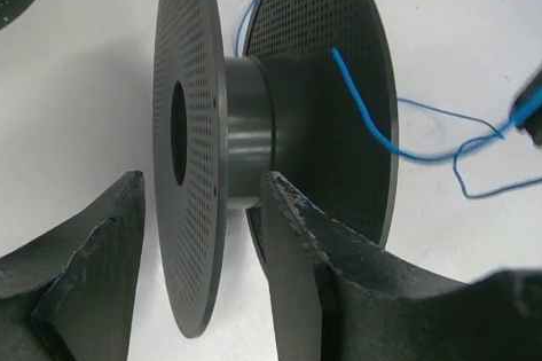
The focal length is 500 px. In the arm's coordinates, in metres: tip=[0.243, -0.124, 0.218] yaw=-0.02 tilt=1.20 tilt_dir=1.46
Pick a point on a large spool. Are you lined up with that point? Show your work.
Large spool: at (257, 116)
Where the gripper would land, going straight down: (172, 215)
Offset right in the picture: about 0.038 m
Offset up in the picture: about 0.047 m
Picture right, in the arm's axes = (cos(yaw), sin(yaw)) = (cos(-0.02), sin(-0.02)) = (1.000, -0.020)
Picture up, in the arm's axes = (-sin(yaw), cos(yaw)) = (0.020, 1.000)
Move = offset right * picture right + offset up * picture up = 0.038 * (1.000, -0.020) + 0.047 * (0.020, 1.000) = (0.039, 0.046) m
New position = tip + move = (0.243, -0.124) + (0.039, 0.046) = (0.282, -0.078) m
Length of the move = sqrt(0.039^2 + 0.046^2) = 0.060 m
Lined up (within 0.02 m)? 0.060 >= 0.02, so no
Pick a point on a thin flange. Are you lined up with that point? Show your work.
Thin flange: at (189, 56)
Where the gripper would land, going straight down: (172, 215)
Offset right in the picture: about 0.001 m
Offset up in the picture: about 0.061 m
Picture right, in the arm's axes = (cos(yaw), sin(yaw)) = (cos(-0.02), sin(-0.02)) = (1.000, -0.020)
Picture up, in the arm's axes = (-sin(yaw), cos(yaw)) = (0.020, 1.000)
Move = offset right * picture right + offset up * picture up = 0.001 * (1.000, -0.020) + 0.061 * (0.020, 1.000) = (0.002, 0.061) m
New position = tip + move = (0.243, -0.124) + (0.002, 0.061) = (0.245, -0.063) m
Length of the move = sqrt(0.002^2 + 0.061^2) = 0.061 m
Lined up (within 0.02 m)? 0.061 >= 0.02, so no
